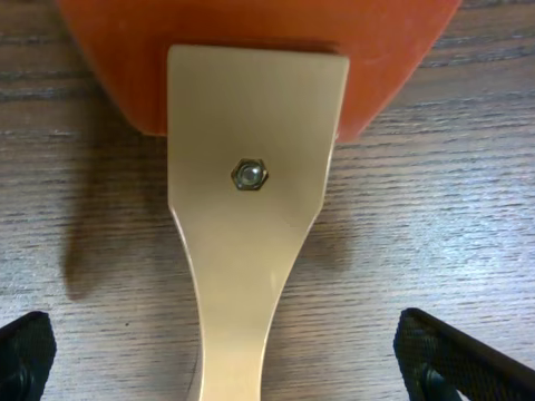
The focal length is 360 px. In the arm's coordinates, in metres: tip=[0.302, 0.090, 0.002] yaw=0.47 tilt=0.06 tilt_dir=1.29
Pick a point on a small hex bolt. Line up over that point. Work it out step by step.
Small hex bolt: pixel (250, 174)
Going straight down, the gripper lands at: (223, 329)
Gap right in the picture ≈ 0.004 m
Gap up in the picture ≈ 0.044 m
Picture right, in the arm's axes = (cos(yaw), sin(yaw)) = (cos(0.47), sin(0.47)) = (0.892, 0.453)
Picture up, in the arm's axes = (-sin(yaw), cos(yaw)) = (-0.453, 0.892)
Move = gap right × picture right + gap up × picture up = 0.004 × (0.892, 0.453) + 0.044 × (-0.453, 0.892) = (-0.016, 0.041) m
New position = tip + move = (0.302, 0.090) + (-0.016, 0.041) = (0.286, 0.131) m
Length of the move = √((-0.016)² + 0.041²) = 0.044 m
Lined up to begin with (within 0.02 m)? 0.044 ≥ 0.02, so no
